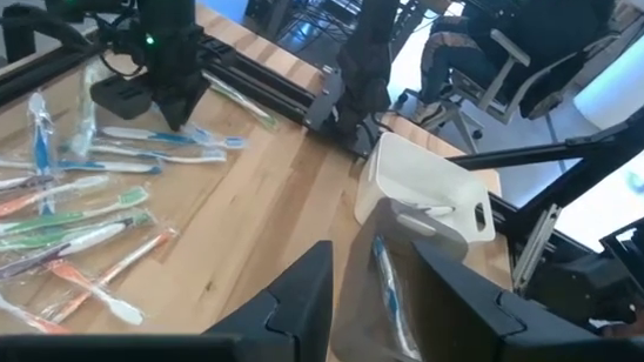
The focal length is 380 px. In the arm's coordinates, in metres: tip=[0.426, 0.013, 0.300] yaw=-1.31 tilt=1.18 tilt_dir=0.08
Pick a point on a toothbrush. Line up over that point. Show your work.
Toothbrush: at (85, 182)
Spot straight below the gripper: below the image
Error right in the image ≈ -0.183 m
Error up in the image ≈ 0.224 m
Image right, in the arm's axes = (cos(yaw), sin(yaw)) = (cos(-1.31), sin(-1.31)) = (0.258, -0.966)
Image up, in the arm's axes = (-sin(yaw), cos(yaw)) = (0.966, 0.258)
Move = error right × image right + error up × image up = -0.183 × (0.258, -0.966) + 0.224 × (0.966, 0.258) = (0.169, 0.235) m
Goal = tip + move = (0.426, 0.013) + (0.169, 0.235) = (0.595, 0.248) m
Length of the move = √(0.169² + 0.235²) = 0.289 m
Already lined up (within 0.02 m)? 0.289 ≥ 0.02, so no
